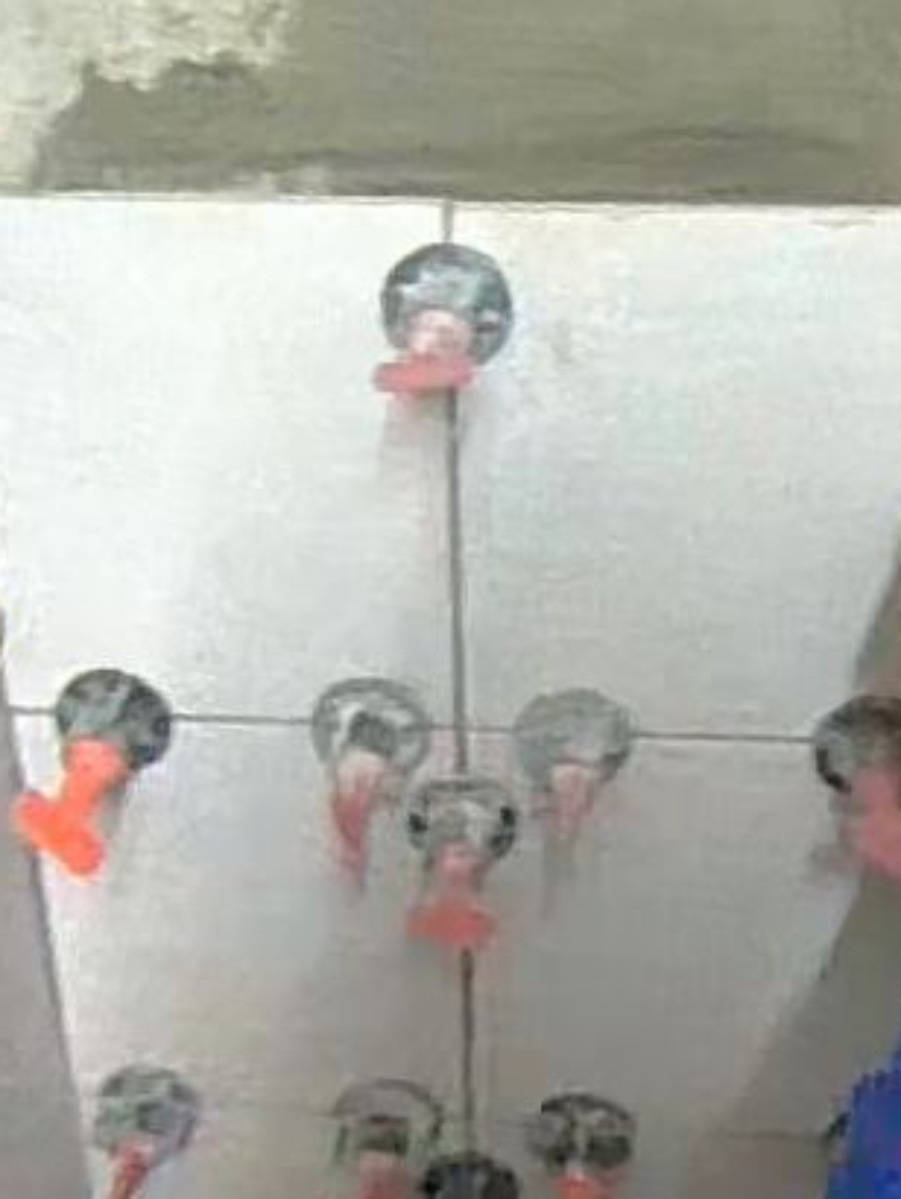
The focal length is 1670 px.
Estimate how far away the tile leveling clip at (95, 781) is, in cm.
43.8
